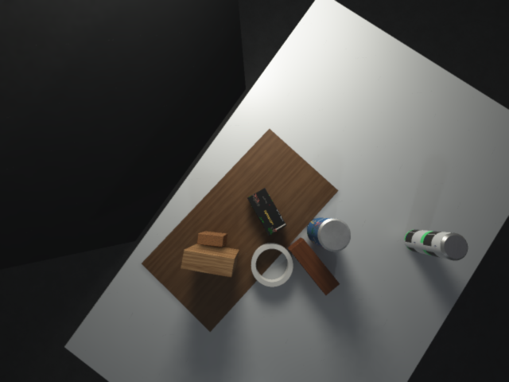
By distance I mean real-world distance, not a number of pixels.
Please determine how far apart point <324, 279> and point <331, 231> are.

13.6 cm.

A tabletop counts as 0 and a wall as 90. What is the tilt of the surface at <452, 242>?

0°.

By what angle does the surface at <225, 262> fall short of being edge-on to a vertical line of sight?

89°.

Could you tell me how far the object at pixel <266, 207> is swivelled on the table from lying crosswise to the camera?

60°.

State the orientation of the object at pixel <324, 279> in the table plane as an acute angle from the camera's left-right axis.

51°.

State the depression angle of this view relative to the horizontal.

85°.

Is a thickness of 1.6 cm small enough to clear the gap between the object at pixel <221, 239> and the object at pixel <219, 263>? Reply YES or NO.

NO.

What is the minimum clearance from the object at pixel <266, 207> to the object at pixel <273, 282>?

2.0 cm.

